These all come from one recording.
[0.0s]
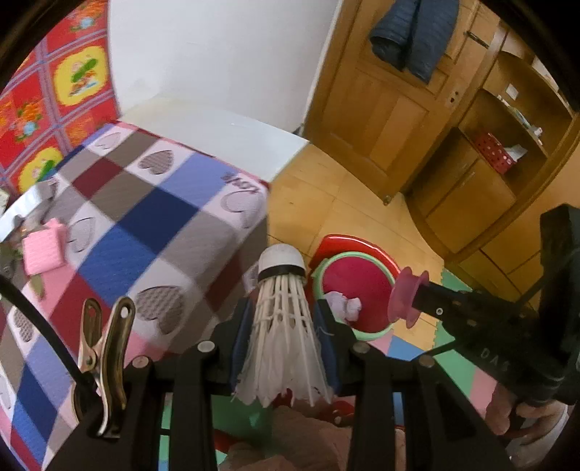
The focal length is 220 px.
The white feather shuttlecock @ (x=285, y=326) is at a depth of 9.2 centimeters.
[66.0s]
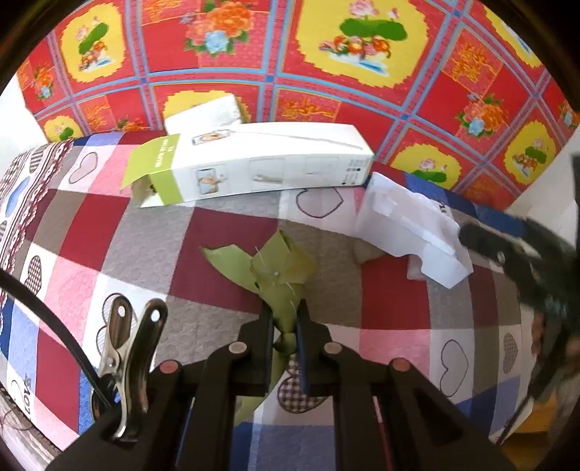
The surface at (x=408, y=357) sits 14.5 centimeters from the camera.
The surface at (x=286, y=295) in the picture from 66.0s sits 10.8 centimeters from the camera.
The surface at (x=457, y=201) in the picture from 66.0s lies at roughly 23.6 centimeters from the camera.
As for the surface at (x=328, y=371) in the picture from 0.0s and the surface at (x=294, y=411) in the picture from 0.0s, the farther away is the surface at (x=294, y=411) in the picture from 0.0s.
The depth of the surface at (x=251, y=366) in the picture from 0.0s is 7.9 centimeters.
